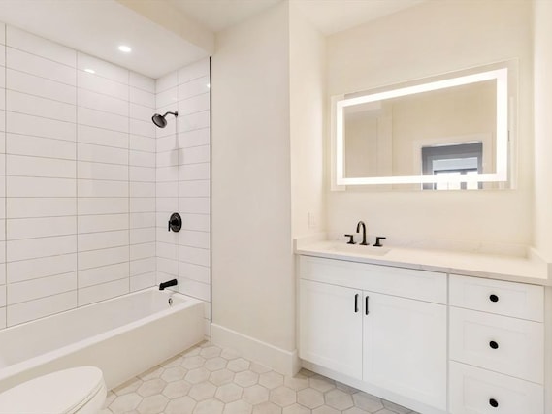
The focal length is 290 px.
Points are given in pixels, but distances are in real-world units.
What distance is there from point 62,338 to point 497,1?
12.9ft

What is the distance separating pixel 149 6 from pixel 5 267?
211 centimetres

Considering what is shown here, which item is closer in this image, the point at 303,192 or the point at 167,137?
the point at 303,192

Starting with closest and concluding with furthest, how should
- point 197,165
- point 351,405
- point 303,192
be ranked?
1. point 351,405
2. point 303,192
3. point 197,165

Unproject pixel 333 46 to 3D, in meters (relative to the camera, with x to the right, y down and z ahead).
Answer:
(0.49, -1.39, 2.49)

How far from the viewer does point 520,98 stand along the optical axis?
5.99 feet

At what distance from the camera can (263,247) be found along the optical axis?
2.22 metres

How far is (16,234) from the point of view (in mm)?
2053

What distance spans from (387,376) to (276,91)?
202 centimetres

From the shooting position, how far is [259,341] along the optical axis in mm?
2233

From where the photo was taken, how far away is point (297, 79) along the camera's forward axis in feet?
7.05

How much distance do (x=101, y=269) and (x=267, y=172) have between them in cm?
177

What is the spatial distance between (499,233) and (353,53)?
67.5 inches

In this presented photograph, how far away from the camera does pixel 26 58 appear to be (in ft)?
6.85

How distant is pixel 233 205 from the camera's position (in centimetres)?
238

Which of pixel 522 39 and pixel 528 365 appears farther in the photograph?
pixel 522 39

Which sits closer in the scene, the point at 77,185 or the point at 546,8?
the point at 546,8

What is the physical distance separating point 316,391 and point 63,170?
2554 mm

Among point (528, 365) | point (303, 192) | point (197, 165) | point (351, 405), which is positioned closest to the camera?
point (528, 365)

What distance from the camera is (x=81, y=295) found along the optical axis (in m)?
2.41

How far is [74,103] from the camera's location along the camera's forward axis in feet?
7.78

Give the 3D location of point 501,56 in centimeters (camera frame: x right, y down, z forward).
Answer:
(142, -95, 186)

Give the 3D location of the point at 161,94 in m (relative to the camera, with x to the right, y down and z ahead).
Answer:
(-1.19, -1.17, 2.94)
